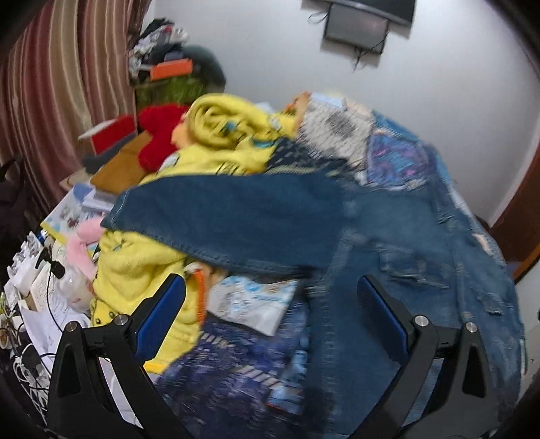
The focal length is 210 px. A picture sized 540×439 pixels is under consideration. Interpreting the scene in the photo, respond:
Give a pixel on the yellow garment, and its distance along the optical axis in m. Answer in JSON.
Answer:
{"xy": [134, 270], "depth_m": 0.267}

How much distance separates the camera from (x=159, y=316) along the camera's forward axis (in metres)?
0.079

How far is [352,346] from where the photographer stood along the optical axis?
0.189 metres

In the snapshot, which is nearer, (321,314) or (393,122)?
(321,314)

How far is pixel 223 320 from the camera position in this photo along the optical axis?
25.7 cm

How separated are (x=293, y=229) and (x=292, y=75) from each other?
146.2 centimetres

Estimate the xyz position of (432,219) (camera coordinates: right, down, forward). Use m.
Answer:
(0.359, 0.001, 0.357)

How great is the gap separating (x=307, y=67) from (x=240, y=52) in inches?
21.22

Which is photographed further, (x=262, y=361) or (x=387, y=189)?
(x=387, y=189)

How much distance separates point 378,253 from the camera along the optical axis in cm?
28.1

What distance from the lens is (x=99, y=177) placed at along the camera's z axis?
0.465 metres

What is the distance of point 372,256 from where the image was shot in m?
0.279

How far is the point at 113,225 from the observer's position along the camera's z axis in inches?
12.11

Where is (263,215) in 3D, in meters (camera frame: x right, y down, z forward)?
(-0.011, -0.007, 0.333)

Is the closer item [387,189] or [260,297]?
[260,297]

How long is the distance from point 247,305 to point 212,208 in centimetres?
16.6

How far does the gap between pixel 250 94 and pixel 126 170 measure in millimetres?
1342

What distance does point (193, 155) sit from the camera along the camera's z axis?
17.33 inches
